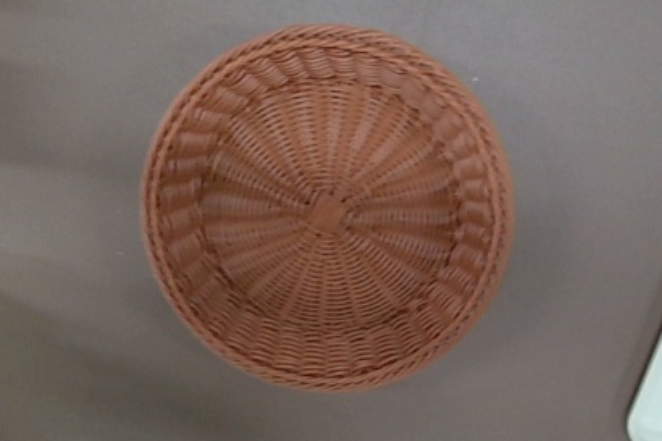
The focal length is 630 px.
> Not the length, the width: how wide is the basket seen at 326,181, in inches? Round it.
11 in
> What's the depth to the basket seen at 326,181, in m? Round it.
0.52 m
